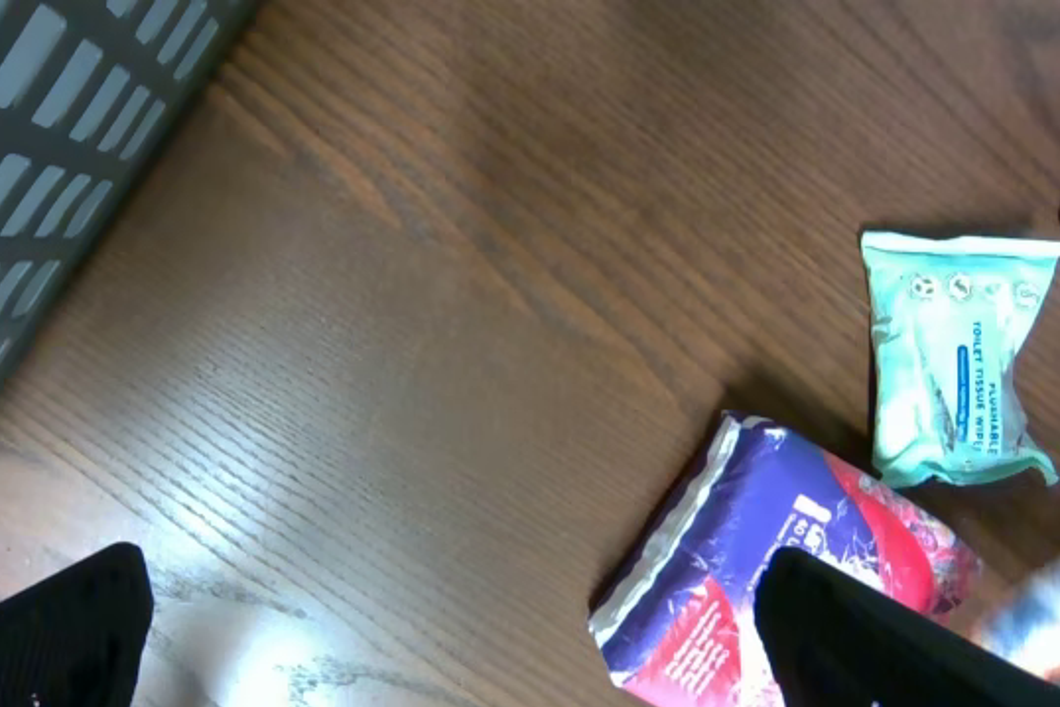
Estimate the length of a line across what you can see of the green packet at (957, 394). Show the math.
True size ≈ 11.9 cm
Endpoints: (953, 483), (966, 237)
Apparent size = √((966 − 953)² + (483 − 237)²) = 246 px
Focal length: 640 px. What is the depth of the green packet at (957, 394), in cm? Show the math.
Distance = focal length × true size ÷ apparent size = 640 × 11.9 ÷ 246 = 31.0 cm
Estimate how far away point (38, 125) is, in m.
0.17
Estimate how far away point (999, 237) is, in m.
0.32
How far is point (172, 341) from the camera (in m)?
0.29
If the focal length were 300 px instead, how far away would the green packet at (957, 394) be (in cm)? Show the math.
Distance = focal length × true size ÷ apparent size = 300 × 11.9 ÷ 246 = 14.5 cm
